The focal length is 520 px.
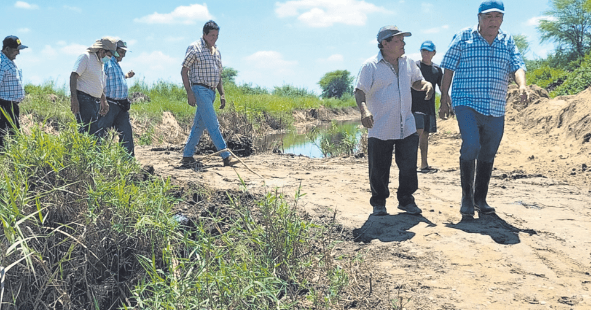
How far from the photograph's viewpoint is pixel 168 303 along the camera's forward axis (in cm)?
273

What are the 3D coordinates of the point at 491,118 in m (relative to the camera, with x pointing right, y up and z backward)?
(1.64, 0.31, -4.46)

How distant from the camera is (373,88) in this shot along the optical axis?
4464mm

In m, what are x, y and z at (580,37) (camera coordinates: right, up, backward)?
(16.70, 6.93, -31.33)

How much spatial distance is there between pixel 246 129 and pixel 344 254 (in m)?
6.36

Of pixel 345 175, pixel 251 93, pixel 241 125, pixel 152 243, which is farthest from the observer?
pixel 251 93

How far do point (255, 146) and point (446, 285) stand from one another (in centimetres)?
624

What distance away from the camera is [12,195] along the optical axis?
10.4 ft

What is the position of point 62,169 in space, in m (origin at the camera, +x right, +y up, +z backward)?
(-1.64, -0.10, -3.57)

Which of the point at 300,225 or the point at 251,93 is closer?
the point at 300,225

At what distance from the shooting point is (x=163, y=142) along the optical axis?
1112 cm

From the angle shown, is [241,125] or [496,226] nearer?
[496,226]

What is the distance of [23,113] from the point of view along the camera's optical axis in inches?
487

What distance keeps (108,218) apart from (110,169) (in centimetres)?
46

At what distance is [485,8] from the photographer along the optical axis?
14.0ft

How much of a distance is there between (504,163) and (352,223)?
459cm

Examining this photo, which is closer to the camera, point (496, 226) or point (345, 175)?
point (496, 226)

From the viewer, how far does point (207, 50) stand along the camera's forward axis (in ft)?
21.3

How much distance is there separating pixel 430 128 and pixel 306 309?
15.3 feet

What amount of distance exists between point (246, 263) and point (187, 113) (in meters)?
12.3

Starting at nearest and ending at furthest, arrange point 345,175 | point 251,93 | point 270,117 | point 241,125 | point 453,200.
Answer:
1. point 453,200
2. point 345,175
3. point 241,125
4. point 270,117
5. point 251,93

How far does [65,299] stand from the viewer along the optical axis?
10.5 ft

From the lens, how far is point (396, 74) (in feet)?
14.7
